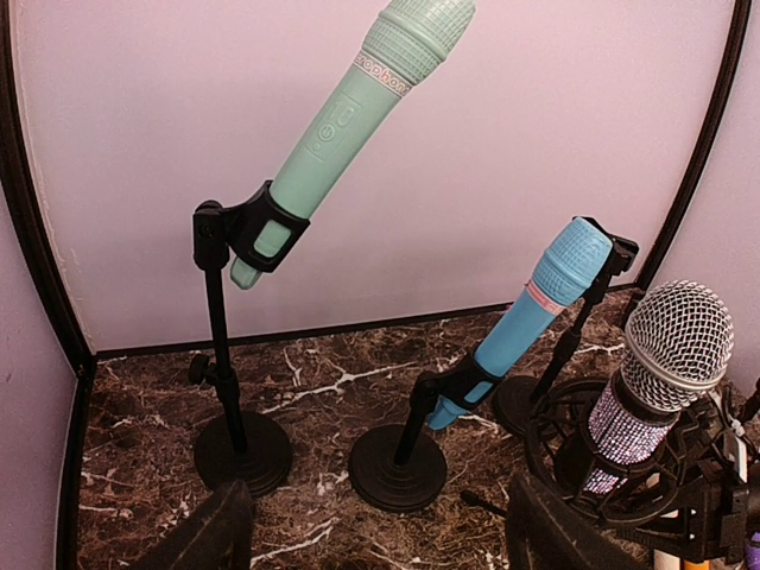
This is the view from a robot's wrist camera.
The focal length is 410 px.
Prompt: how far do I still have to push forward to be even with the sparkly microphone at [690, 309]
Give it in inches.
Response: 2.2 in.

Prompt: The sparkly microphone at [690, 309], left of the hand or right of it?
Response: Right.

Prompt: Whether the blue microphone at [568, 267] is to the gripper's right. Answer yes or no.
Response: Yes.

Prompt: Is 8.3 in more than the distance from the fingertips to the black tripod stand at [244, 445]? Answer yes or no.
Response: No.

Prompt: Camera frame question: should the TCP go up or down to point at the sparkly microphone at [690, 309]?
Response: Up.

Prompt: How far forward until the jaws are level with the blue microphone at [568, 267] (inches)?
Response: 7.5 in.

